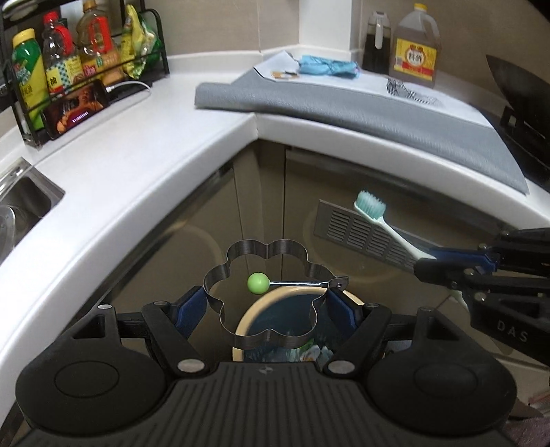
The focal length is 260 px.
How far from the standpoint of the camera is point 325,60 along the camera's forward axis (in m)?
0.479

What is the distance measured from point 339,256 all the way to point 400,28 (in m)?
0.646

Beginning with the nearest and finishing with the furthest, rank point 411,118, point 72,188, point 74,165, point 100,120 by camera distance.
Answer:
point 72,188, point 74,165, point 411,118, point 100,120

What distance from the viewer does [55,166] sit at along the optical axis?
0.288 meters

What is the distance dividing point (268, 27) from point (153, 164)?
461 millimetres

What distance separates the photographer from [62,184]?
0.811ft

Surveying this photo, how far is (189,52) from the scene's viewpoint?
54.1 cm

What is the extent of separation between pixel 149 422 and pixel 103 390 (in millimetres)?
16

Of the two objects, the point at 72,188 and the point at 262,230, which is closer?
the point at 72,188

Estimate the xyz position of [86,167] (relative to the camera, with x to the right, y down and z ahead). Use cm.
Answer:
(-24.1, -8.2, 26.9)

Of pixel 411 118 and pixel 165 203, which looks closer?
pixel 165 203

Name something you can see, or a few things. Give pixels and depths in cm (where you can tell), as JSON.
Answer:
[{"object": "cream-rimmed trash bin", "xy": [248, 320], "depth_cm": 47.6}, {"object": "flower-shaped metal egg ring", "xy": [265, 296]}]

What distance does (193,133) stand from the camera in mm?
297

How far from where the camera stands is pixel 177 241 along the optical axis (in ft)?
0.965

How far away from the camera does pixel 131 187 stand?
0.740 ft

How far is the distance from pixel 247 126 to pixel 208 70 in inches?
14.52

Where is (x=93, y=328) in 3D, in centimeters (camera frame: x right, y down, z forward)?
(-6.8, 3.8, 7.7)

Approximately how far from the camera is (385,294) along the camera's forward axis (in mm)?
481
